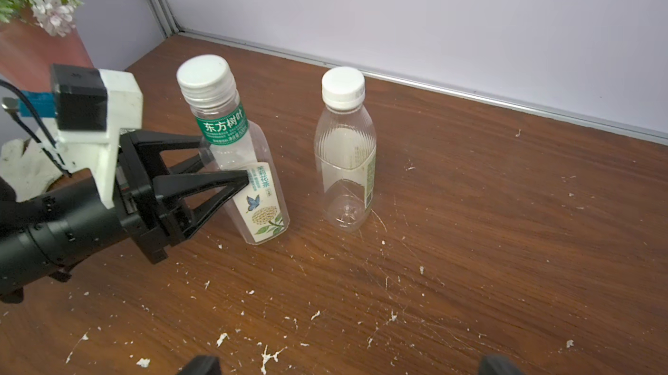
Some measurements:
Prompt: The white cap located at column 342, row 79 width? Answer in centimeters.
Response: 4.0

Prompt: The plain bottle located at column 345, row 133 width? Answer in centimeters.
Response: 6.7

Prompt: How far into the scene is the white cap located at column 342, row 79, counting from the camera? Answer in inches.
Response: 11.9

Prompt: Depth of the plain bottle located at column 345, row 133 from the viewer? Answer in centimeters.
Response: 32.0

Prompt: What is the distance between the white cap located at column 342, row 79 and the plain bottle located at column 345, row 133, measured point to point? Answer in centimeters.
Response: 4.8

